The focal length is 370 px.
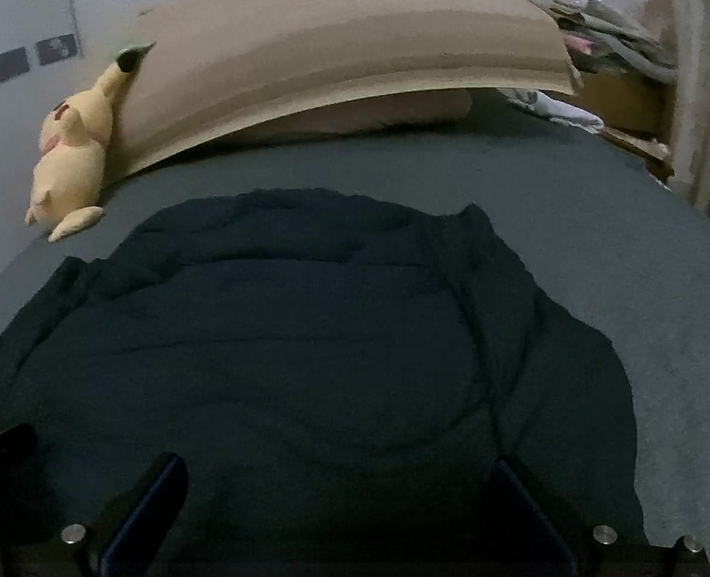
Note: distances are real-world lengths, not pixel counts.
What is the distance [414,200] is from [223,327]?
288 mm

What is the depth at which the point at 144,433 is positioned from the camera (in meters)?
0.157

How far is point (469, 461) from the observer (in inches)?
5.60

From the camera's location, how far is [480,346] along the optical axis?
0.635ft

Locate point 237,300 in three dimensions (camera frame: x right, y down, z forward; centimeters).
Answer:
(-7.6, 0.7, 22.9)

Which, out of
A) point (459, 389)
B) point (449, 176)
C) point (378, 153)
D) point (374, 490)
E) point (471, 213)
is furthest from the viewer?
point (378, 153)

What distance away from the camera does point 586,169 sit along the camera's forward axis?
531 millimetres

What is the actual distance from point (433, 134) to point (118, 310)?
24.47 inches

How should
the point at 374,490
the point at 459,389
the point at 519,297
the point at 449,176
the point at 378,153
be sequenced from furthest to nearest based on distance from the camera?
the point at 378,153
the point at 449,176
the point at 519,297
the point at 459,389
the point at 374,490

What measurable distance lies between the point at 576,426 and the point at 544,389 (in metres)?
0.027

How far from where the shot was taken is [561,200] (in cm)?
41.6

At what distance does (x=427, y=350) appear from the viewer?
0.197m

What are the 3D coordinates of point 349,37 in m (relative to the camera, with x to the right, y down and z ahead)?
(-0.003, -0.444, 0.533)

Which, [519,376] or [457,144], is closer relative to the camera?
[519,376]

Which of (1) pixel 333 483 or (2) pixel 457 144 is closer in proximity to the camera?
(1) pixel 333 483

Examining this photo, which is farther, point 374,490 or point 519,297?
point 519,297

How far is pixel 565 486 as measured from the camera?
12.9 cm

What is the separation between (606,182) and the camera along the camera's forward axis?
1.605 feet

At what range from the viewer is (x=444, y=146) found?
59.1cm

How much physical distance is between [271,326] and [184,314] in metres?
0.063

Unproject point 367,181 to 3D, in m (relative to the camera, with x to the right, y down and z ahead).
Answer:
(0.018, -0.145, 0.479)

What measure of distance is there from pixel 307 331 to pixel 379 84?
21.29 inches

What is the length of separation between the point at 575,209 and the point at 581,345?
281 millimetres
